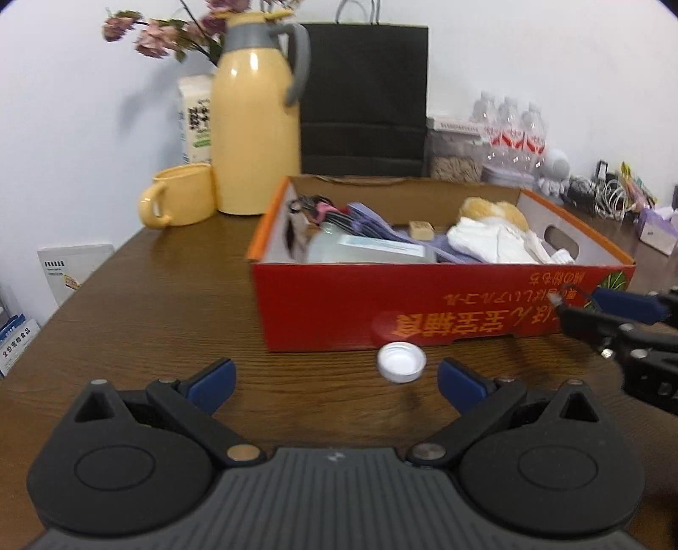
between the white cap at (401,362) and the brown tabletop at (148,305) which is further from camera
The brown tabletop
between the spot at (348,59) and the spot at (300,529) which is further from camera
The spot at (348,59)
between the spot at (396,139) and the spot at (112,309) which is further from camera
The spot at (396,139)
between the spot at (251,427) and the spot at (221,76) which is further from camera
The spot at (221,76)
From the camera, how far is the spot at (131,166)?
Around 64cm
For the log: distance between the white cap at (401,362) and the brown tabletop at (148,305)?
Around 23cm
